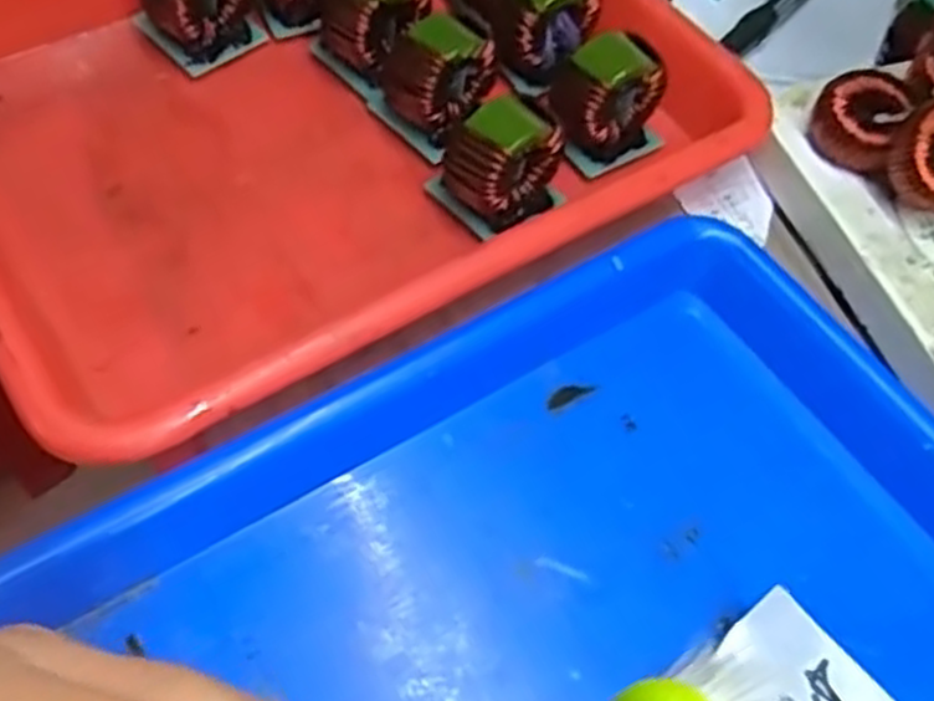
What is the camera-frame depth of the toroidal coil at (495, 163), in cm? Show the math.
Edges: (462, 206), (548, 119)
Actual span parallel to the image plane: about 5.0 cm
Apparent span = sqrt((548 - 462)^2 + (206 - 119)^2) = 122 px
Focal length: about 940 px
Distance = focal length * actual span / apparent span = 940 * 5.0 / 122 = 38.5 cm
